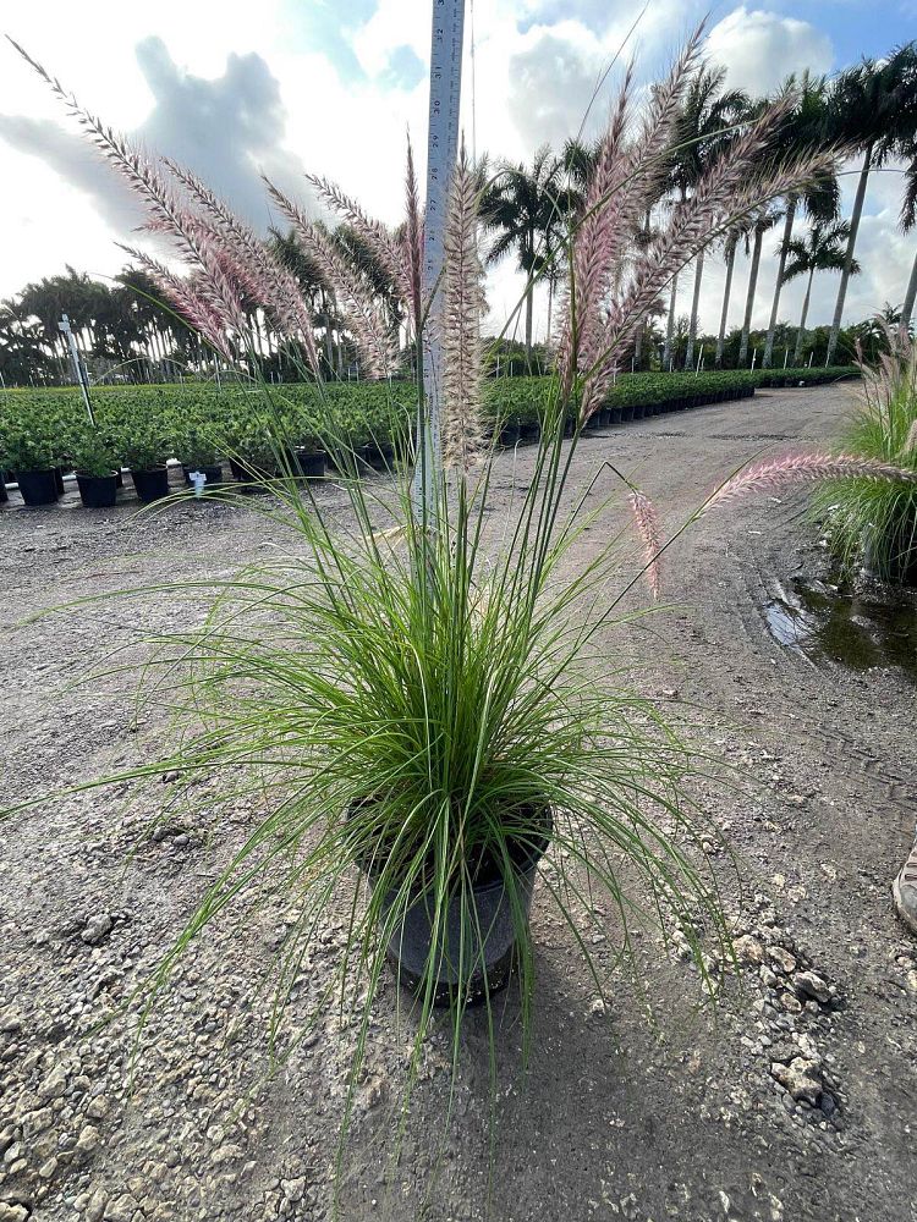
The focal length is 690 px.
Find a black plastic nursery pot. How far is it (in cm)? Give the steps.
Location: (476, 939)
Edges: (407, 987), (552, 826)
Span in the image = sqrt((552 - 407)^2 + (987 - 826)^2) = 217 px
Actual span ≈ 29.0 cm
Depth = focal length * actual span / span in the image = 690 * 29.0 / 217 = 92.2 cm
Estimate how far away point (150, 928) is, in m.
1.00
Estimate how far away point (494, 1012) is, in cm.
93.8
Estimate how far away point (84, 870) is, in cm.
104.8
